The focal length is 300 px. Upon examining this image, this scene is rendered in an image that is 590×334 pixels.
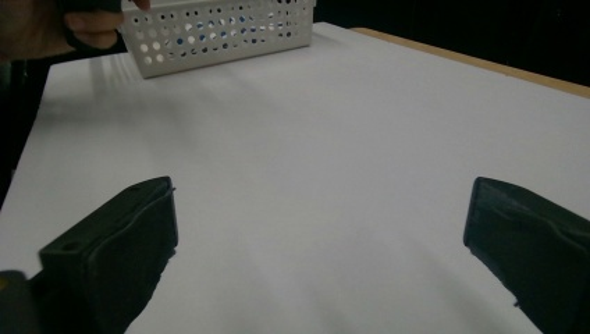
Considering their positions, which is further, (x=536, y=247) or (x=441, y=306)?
(x=441, y=306)

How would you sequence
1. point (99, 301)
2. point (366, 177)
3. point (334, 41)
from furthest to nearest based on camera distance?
point (334, 41)
point (366, 177)
point (99, 301)

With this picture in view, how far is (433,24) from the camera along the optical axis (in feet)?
4.510

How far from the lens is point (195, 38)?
400 millimetres

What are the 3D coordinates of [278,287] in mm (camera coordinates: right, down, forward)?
(-7, 58, 146)

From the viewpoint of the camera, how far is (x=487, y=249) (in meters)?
0.080

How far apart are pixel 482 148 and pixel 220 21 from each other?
0.349m

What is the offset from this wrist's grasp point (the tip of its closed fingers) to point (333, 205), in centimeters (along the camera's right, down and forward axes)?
(1.6, 1.8, 7.7)

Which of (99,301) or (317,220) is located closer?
(99,301)

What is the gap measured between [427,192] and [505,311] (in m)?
0.079

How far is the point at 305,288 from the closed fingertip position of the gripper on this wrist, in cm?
6.2

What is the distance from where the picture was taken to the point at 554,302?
6.3cm

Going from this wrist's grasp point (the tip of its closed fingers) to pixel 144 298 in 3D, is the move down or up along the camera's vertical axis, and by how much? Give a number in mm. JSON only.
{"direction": "down", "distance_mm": 25}

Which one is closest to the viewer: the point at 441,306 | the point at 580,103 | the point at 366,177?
the point at 441,306

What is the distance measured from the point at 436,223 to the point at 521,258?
109 mm

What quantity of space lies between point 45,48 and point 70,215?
194 millimetres

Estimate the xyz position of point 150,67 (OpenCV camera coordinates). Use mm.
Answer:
(-186, -129, 390)

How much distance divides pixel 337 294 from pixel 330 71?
0.313m

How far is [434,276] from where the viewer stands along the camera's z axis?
147 mm

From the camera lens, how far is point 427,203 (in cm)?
18.8

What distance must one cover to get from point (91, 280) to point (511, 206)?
0.304 feet

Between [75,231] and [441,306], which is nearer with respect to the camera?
[75,231]

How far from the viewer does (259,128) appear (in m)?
0.276

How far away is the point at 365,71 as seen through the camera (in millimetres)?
393

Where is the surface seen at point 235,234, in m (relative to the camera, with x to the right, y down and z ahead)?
(-0.033, 0.039, 0.173)

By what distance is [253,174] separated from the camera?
0.720 ft

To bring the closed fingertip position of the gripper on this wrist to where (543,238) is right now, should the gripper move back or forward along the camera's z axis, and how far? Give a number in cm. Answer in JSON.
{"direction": "back", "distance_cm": 4.8}
